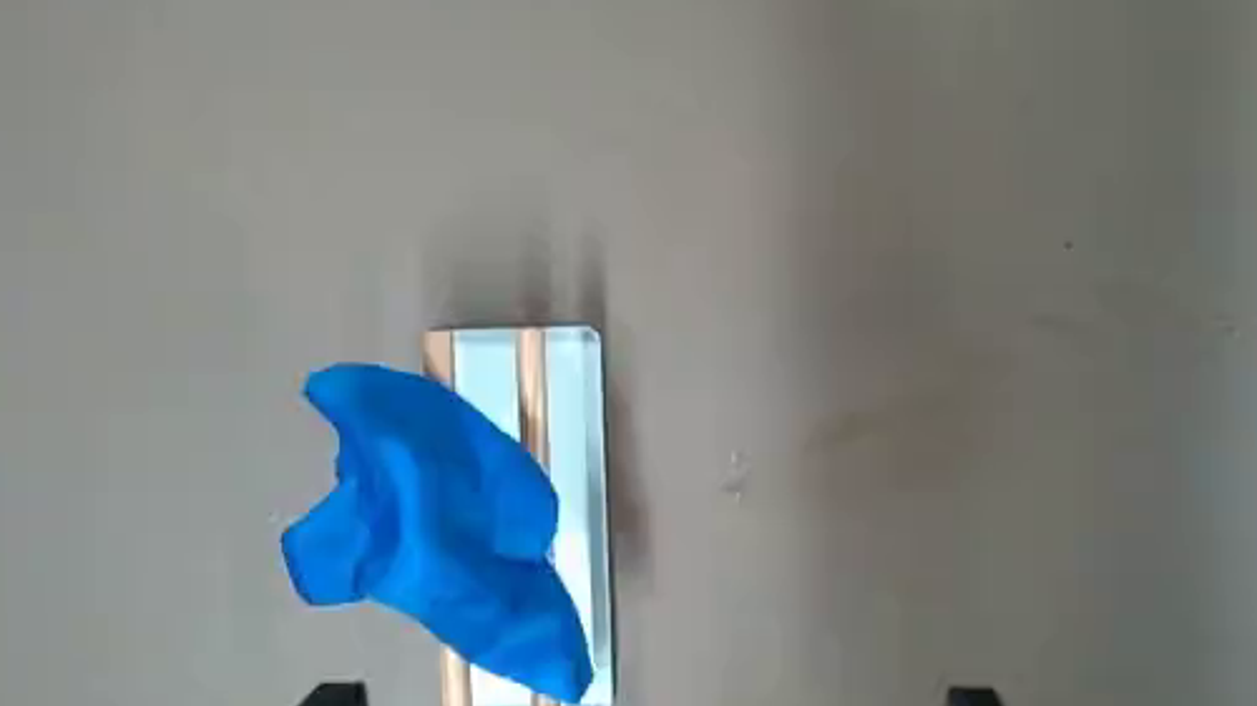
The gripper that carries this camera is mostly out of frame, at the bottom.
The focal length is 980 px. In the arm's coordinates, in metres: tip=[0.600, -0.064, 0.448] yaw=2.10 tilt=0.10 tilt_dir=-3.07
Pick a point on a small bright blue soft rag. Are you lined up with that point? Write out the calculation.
Small bright blue soft rag: at (436, 528)
Spot straight below the gripper: (683, 441)
Error right in the image ≈ -0.107 m
Error up in the image ≈ -0.020 m
Image right, in the arm's axes = (cos(yaw), sin(yaw)) = (cos(2.10), sin(2.10)) = (-0.505, 0.863)
Image up, in the arm's axes = (-sin(yaw), cos(yaw)) = (-0.863, -0.505)
Move = error right · image right + error up · image up = -0.107 · (-0.505, 0.863) + (-0.020) · (-0.863, -0.505) = (0.071, -0.082) m
New position = tip + move = (0.600, -0.064) + (0.071, -0.082) = (0.671, -0.146) m
Length of the move = √(0.071² + (-0.082)²) = 0.108 m
Lined up (within 0.02 m)? 0.108 ≥ 0.02, so no
